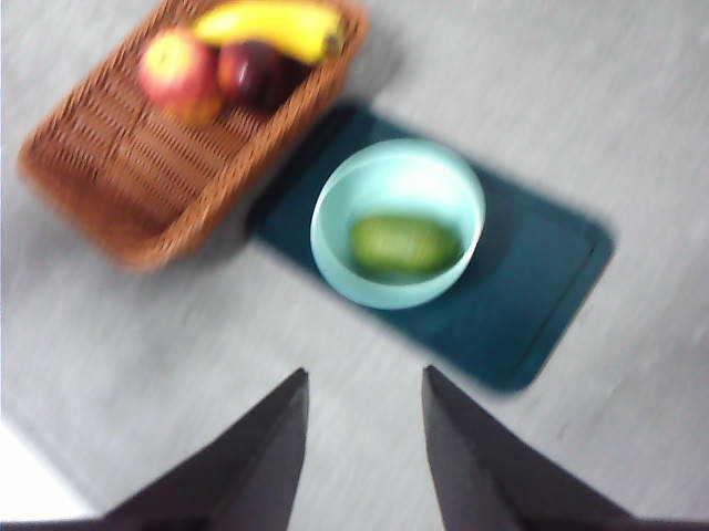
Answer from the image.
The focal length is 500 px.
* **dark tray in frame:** yes
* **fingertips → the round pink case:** can't see any round pink case
